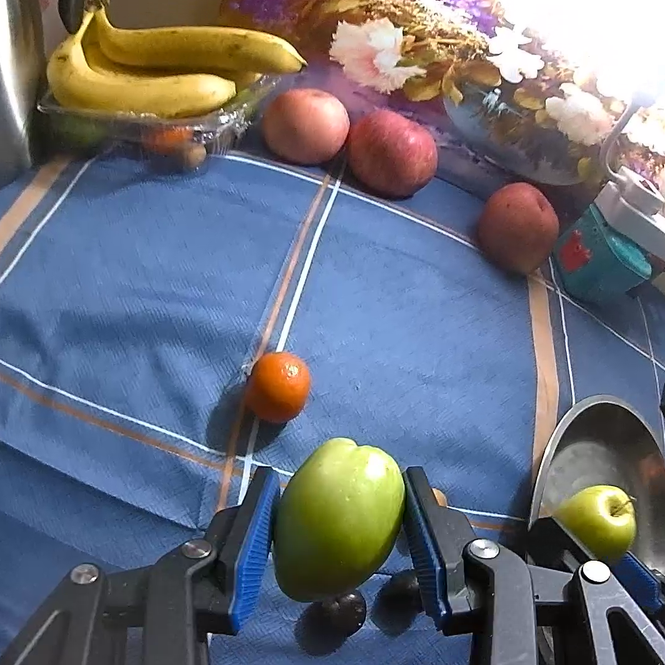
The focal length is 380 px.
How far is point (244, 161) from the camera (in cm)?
27.2
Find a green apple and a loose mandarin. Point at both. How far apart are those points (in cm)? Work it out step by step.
Green apple: pixel (336, 535), depth ≈ 9.8 cm
Loose mandarin: pixel (277, 385), depth ≈ 18.2 cm
Difference in the image plane ≈ 4.7 cm
Depth difference = 18.2 - 9.8 = 8.4 cm
Distance = √(difference in the image plane² + depth difference²) = √(4.7² + 8.4²) = 9.6 cm
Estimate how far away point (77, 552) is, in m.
0.147
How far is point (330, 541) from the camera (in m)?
0.098
